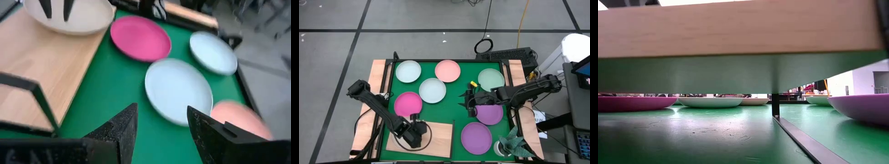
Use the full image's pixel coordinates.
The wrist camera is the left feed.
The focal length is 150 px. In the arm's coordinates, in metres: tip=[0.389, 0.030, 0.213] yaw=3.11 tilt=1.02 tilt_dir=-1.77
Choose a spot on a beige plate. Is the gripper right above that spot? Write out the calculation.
Beige plate: pixel (80, 22)
Where the gripper would land: (122, 158)
Gap right in the image ≈ -0.145 m
Gap up in the image ≈ 0.296 m
Image right, in the arm's axes = (cos(yaw), sin(yaw)) = (cos(3.11), sin(3.11)) = (-1.000, 0.032)
Image up, in the arm's axes = (-sin(yaw), cos(yaw)) = (-0.032, -1.000)
Move = gap right × image right + gap up × image up = -0.145 × (-1.000, 0.032) + 0.296 × (-0.032, -1.000) = (0.136, -0.301) m
New position = tip + move = (0.389, 0.030) + (0.136, -0.301) = (0.525, -0.271) m
Distance to move = √(0.136² + (-0.301)²) = 0.330 m
Lined up (within 0.02 m)? 0.330 ≥ 0.02, so no
